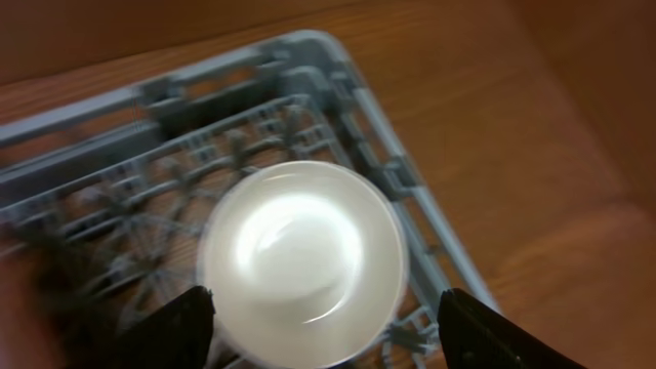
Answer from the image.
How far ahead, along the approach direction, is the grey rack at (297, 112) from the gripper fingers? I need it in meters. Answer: ~0.282 meters.
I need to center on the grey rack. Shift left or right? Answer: Left.
